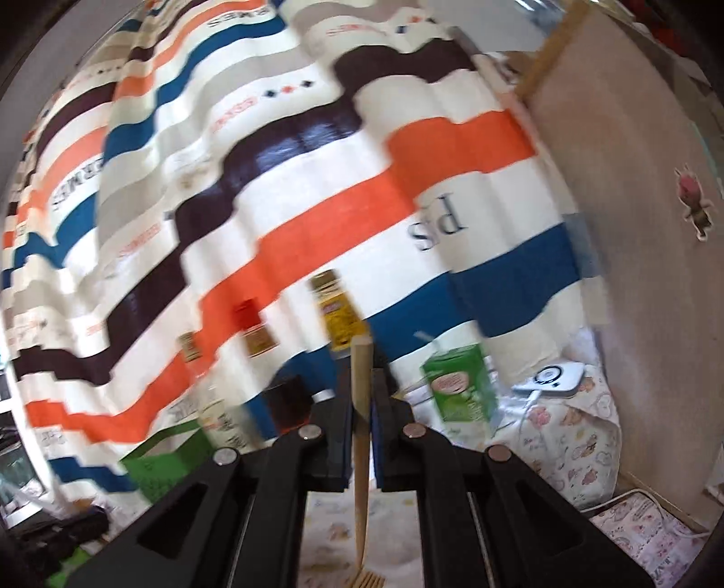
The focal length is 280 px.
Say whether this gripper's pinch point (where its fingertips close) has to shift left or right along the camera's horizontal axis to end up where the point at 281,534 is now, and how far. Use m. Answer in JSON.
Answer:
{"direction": "left", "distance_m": 0.018}

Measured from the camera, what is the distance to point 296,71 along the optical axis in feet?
0.931

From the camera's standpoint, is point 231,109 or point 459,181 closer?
point 459,181

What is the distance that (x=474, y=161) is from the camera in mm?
218

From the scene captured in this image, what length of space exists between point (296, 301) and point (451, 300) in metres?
0.179

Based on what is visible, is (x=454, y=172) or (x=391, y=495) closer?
(x=454, y=172)

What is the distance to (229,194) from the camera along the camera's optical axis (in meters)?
0.306

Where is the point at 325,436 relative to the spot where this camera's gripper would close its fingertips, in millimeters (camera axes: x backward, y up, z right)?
(51, -4, -12)

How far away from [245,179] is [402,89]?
0.663 feet

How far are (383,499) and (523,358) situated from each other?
0.220m

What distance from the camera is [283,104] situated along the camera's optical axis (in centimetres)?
27.8

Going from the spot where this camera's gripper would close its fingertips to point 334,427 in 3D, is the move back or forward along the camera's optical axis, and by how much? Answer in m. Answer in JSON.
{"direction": "back", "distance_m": 0.046}

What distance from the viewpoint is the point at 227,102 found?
0.865 feet

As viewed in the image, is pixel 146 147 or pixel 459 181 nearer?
pixel 459 181

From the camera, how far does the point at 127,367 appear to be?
309 millimetres

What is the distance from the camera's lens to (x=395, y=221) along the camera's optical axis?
0.309m

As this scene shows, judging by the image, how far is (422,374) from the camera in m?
0.335

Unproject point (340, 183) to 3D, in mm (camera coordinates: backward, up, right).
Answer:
(-297, 140, -23)

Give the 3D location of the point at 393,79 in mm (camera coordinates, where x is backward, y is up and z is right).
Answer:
(-205, 223, 33)

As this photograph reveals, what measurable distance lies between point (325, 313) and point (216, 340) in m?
0.160

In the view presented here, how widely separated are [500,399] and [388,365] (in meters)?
0.164

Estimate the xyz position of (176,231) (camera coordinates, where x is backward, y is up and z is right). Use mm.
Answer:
(-310, 102, -253)

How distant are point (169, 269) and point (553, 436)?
1.908 feet

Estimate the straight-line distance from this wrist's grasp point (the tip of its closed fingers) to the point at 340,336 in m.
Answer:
0.149

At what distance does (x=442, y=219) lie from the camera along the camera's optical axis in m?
0.221

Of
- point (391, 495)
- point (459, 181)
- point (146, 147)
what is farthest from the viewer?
point (146, 147)

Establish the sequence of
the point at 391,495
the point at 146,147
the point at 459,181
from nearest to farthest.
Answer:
1. the point at 459,181
2. the point at 391,495
3. the point at 146,147
